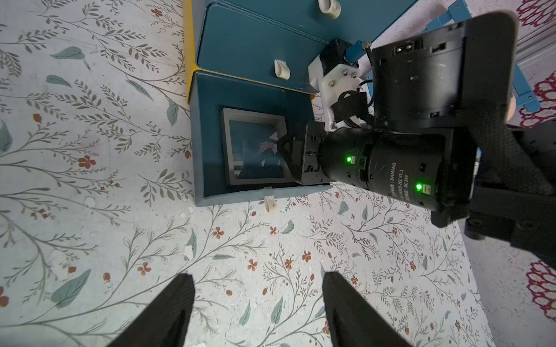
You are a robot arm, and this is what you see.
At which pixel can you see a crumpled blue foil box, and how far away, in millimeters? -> not in this picture
What's the camera's distance to the point at (50,218), in millimeters? -> roughly 173 mm
Looking at this photo, what's the depth of the point at (238,71), in millimeters? -> roughly 230 mm
Using depth, how far is the point at (329,124) from the grey brooch box at (254,115), in millimeters? -> roughly 128 mm
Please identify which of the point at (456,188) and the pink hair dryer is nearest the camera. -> not in frame
